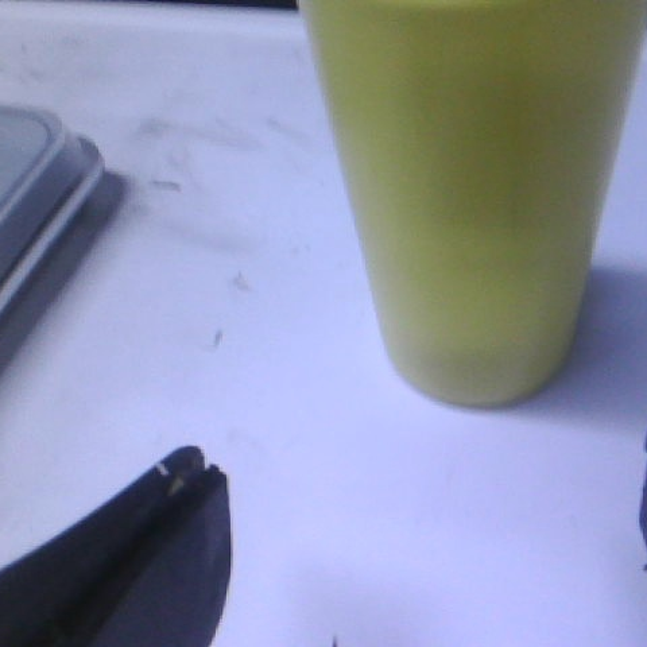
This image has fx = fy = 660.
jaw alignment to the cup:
8 millimetres right; 62 millimetres up
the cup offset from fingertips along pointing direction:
20 millimetres
